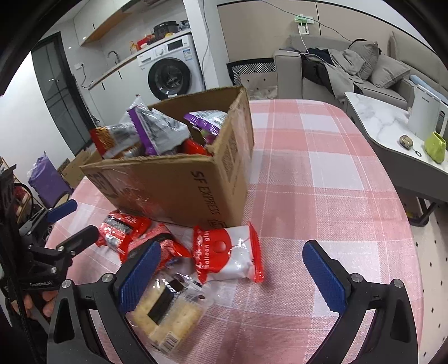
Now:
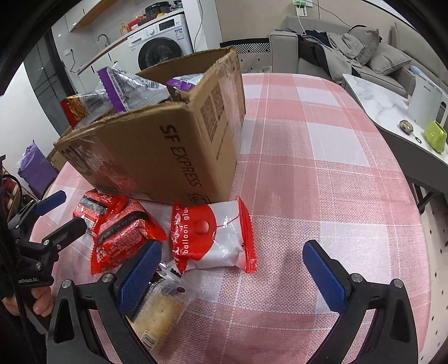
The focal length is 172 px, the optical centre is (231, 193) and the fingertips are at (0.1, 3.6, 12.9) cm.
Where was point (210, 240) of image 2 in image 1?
[226, 257]
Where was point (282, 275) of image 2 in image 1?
[284, 285]
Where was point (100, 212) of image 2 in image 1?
[125, 231]
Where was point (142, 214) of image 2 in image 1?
[169, 235]
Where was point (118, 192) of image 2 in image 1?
[141, 214]
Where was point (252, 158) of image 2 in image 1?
[260, 187]
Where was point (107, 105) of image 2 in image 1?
[134, 138]
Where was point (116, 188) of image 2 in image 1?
[140, 211]
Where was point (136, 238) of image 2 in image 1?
[164, 255]
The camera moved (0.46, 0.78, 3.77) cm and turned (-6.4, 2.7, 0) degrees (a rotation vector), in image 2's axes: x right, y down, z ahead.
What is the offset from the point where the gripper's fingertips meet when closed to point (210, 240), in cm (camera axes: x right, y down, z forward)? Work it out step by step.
In image 1: (226, 257)
Lens distortion: small
With the camera's turn undone = (226, 257) rotated by (6.4, -2.7, 0) degrees = (218, 236)
Disparity in x = 218 - 210 = 8 px, too small to triangulate
Depth by eye ≈ 13.6 cm
Right of the camera = (x - centre x) · depth / focal length = (210 - 231) · 13.6 / 172 = -1.7 cm
Down from the camera = (y - centre y) · depth / focal length = (240 - 193) · 13.6 / 172 = 3.7 cm
Offset = (right, down, depth) - fingertips = (-1.7, 3.7, 13.6) - (0.1, 3.6, 12.9) = (-1.8, 0.1, 0.7) cm
Between the fingers? maybe
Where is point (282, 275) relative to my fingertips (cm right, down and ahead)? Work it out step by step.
In image 1: (284, 285)
Lens distortion: too large to triangulate
Depth by eye ≈ 13.4 cm
Right of the camera ≈ 4.5 cm
Down from the camera ≈ 7.2 cm
Offset = (right, down, depth) - fingertips = (4.5, 7.2, 13.4) - (0.1, 3.6, 12.9) = (4.4, 3.6, 0.5) cm
Between the fingers? no
